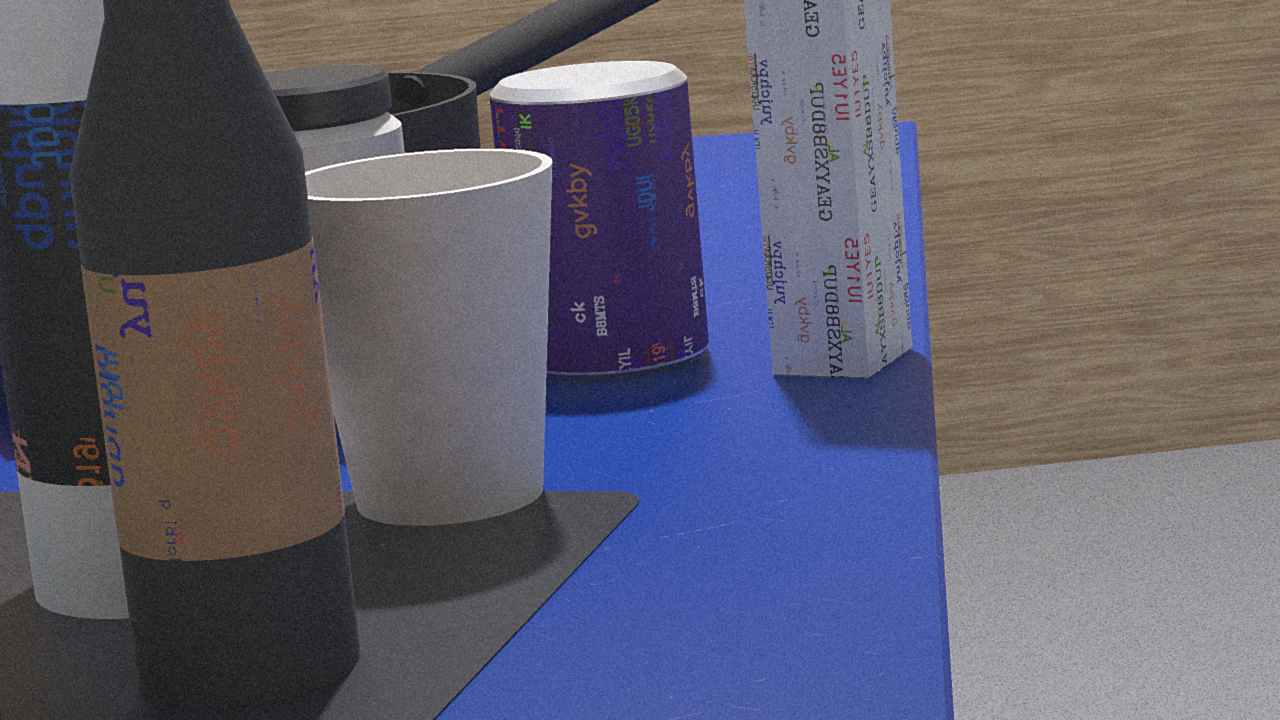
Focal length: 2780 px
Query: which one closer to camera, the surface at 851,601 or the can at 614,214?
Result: the surface at 851,601
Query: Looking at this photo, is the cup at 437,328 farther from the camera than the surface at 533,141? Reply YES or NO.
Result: NO
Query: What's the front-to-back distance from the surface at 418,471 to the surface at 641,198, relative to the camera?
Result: around 15.4cm
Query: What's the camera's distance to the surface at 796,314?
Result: around 100.6cm
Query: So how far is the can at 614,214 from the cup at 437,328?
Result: around 18.2cm
